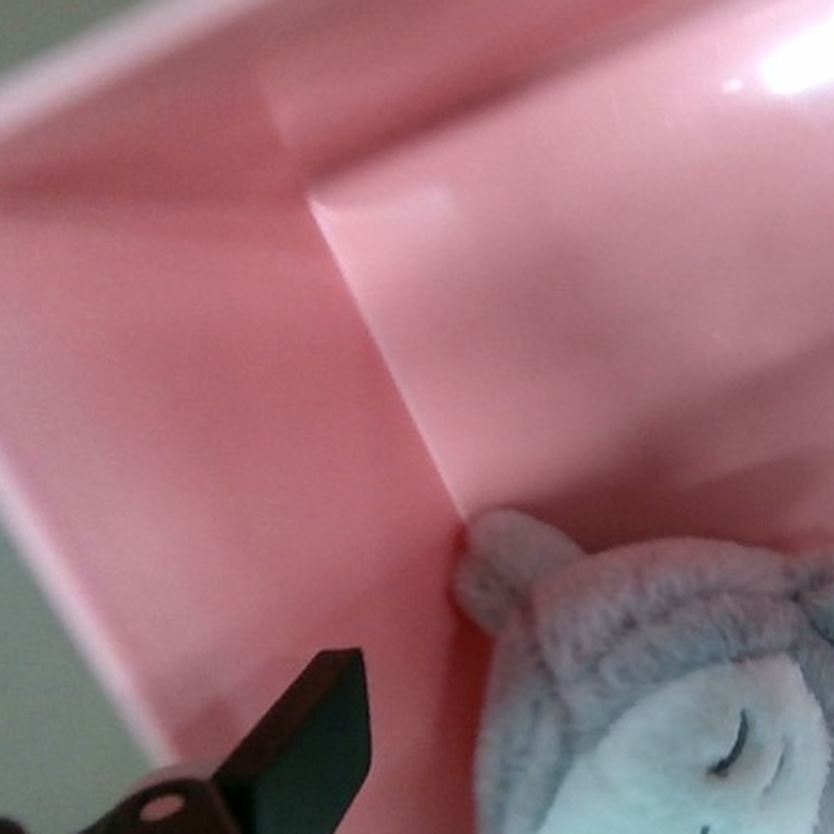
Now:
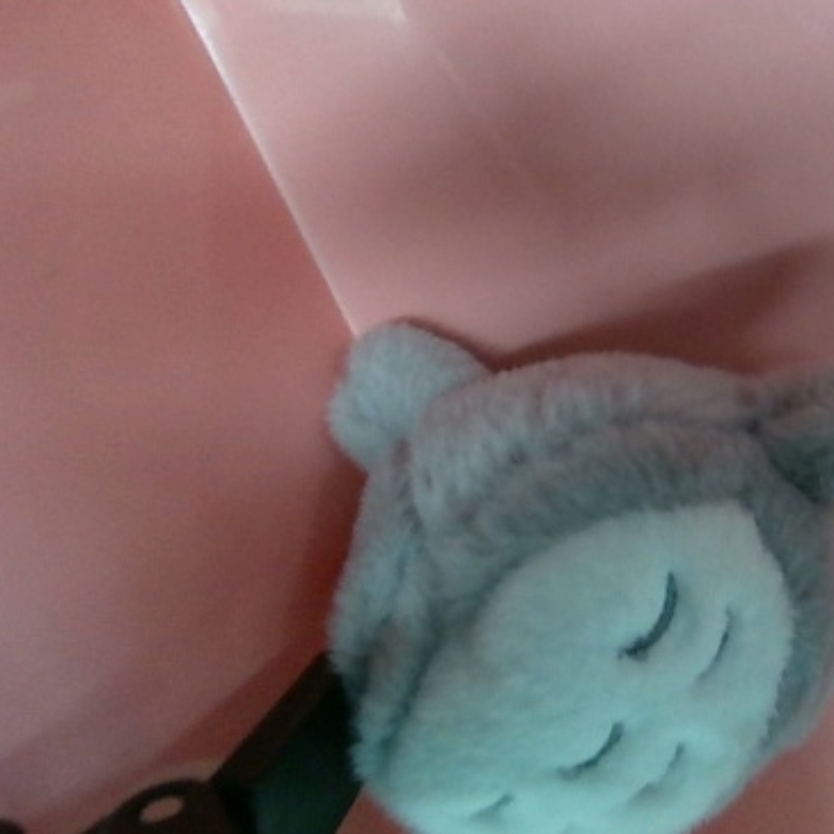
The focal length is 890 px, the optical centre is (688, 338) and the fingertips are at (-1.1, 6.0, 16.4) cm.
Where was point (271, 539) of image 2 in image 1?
[416, 685]
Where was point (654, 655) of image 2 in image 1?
[732, 773]
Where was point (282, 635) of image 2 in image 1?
[432, 762]
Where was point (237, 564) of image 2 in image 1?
[398, 706]
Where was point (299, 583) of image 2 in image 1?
[439, 721]
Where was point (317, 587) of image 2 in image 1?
[458, 724]
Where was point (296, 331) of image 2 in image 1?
[426, 516]
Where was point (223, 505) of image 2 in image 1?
[381, 654]
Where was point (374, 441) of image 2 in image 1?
[498, 606]
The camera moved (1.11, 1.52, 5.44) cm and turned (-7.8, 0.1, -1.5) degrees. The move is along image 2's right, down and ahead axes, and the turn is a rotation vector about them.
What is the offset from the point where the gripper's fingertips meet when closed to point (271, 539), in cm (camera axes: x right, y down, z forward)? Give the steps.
In image 1: (416, 685)
Lens distortion: small
With the camera's turn undone = (416, 685) rotated by (7.8, -0.1, 1.5) degrees = (419, 545)
Disparity in x = 419 − 271 = 148 px
Pixels from centre = 419 − 688 = -269 px
Depth = (focal length × move right − pixels from centre × move ahead) / disparity = (890 × 1.11 − (-269) × 5.44) / 148 = (987.9 − (-1463.36)) / 148 = 2451.26 / 148 = 16.6 cm
Right of the camera = (x − centre x) × depth / focal length = (271 − 688) × 16.6 / 890 = -7.8 cm
Down from the camera = (y − centre y) × depth / focal length = (539 − 338) × 16.6 / 890 = 3.7 cm
From the fingertips = (right, down, depth) − fingertips = (-7.8, 3.7, 16.6) − (-1.1, 6.0, 16.4) = (-6.7, -2.3, 0.2) cm
Between the fingers? no
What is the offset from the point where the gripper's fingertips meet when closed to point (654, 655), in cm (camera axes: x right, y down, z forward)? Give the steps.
In image 1: (732, 773)
Lens distortion: small
With the camera's turn undone = (732, 773) rotated by (7.8, -0.1, 1.5) degrees = (719, 632)
Disparity in x = 719 − 654 = 65 px
Pixels from centre = 719 − 688 = 31 px
Depth = (focal length × move right − pixels from centre × move ahead) / disparity = (890 × 1.11 − 31 × 5.44) / 65 = (987.9 − 168.64) / 65 = 819.26 / 65 = 12.6 cm
Right of the camera = (x − centre x) × depth / focal length = (654 − 688) × 12.6 / 890 = -0.5 cm
Down from the camera = (y − centre y) × depth / focal length = (655 − 338) × 12.6 / 890 = 4.5 cm
From the fingertips = (right, down, depth) − fingertips = (-0.5, 4.5, 12.6) − (-1.1, 6.0, 16.4) = (0.6, -1.5, -3.8) cm
Between the fingers? no
